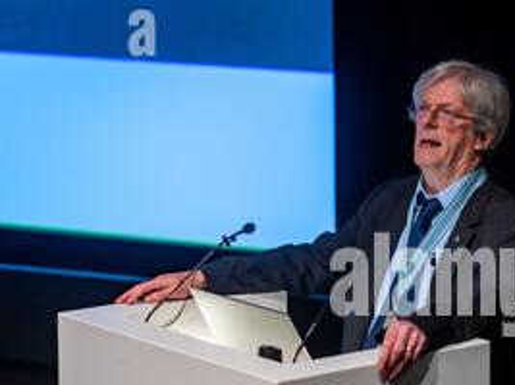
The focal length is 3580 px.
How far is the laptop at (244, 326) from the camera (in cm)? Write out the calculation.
Opposite edges: (191, 291), (310, 359)
Physical size ≈ 27.1 cm
Size in the image = sqrt((310 - 191)^2 + (359 - 291)^2) = 137 px
Distance from the camera = focal length * physical size / size in the image = 3580 * 27.1 / 137 = 708.2 cm
